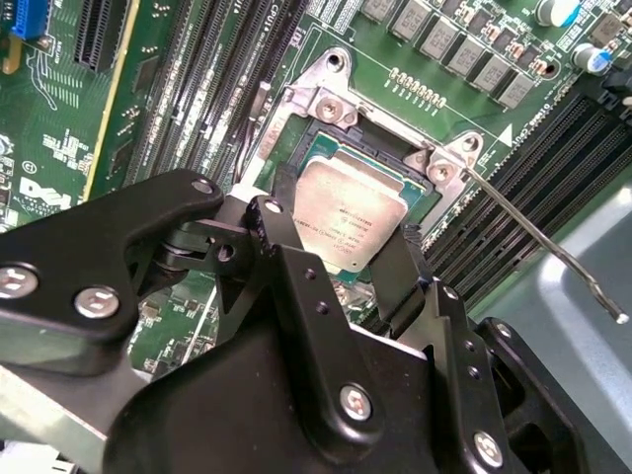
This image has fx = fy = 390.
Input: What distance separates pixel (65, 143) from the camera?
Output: ~0.141 m.
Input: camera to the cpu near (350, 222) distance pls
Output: ~0.147 m.
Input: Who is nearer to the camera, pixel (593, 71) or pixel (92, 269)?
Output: Pixel (92, 269).
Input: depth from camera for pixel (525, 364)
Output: ~0.102 m.
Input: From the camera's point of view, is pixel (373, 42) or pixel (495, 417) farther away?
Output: Pixel (373, 42).
